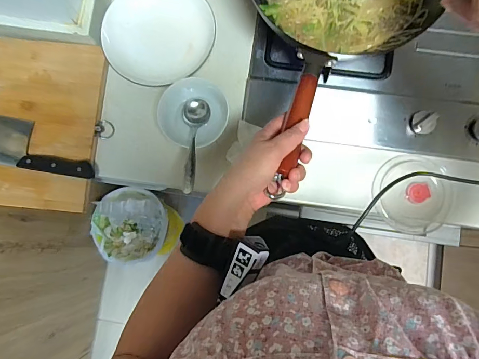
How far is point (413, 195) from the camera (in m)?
0.55
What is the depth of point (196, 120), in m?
0.53
